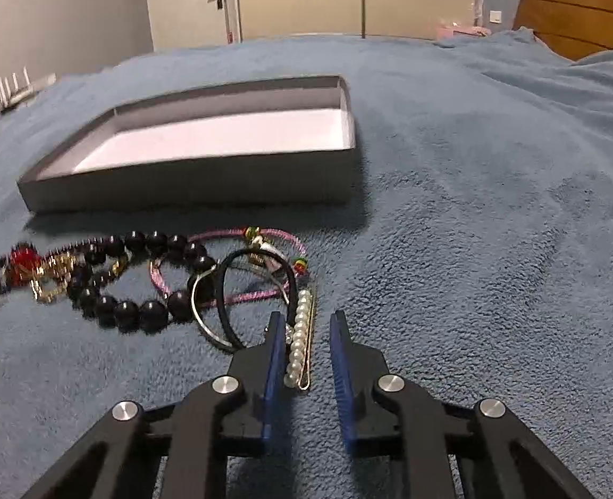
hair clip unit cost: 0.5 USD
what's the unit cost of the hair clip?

The hair clip costs 0.5 USD per unit.

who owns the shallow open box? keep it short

can't tell from the photo

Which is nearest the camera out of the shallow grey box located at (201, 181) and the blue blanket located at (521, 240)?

blue blanket

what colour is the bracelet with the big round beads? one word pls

Black

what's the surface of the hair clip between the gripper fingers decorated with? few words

a row of pearl-like beads

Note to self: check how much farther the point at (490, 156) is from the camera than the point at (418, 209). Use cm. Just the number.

4

